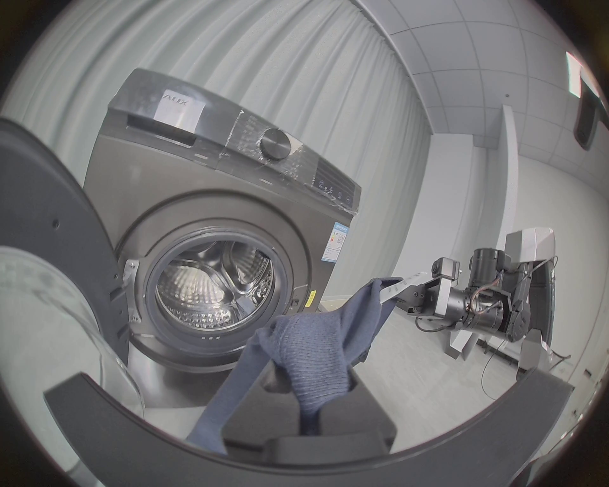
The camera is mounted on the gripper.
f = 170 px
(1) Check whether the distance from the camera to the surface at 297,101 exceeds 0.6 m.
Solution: yes
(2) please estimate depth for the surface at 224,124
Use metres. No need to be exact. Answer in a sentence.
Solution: The surface at 224,124 has a depth from the camera of 0.21 m.
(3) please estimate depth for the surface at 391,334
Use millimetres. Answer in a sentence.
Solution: From the viewpoint of this photo, the surface at 391,334 is 1315 mm away.
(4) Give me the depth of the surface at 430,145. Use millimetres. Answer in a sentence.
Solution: Seen from the camera, the surface at 430,145 lies at a depth of 2094 mm.
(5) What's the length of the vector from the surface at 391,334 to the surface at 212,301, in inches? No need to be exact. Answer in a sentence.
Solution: The distance of the surface at 391,334 from the surface at 212,301 is about 60 in.
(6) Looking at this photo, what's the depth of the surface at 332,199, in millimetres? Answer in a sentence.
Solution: The surface at 332,199 appears at a camera distance of 383 mm.
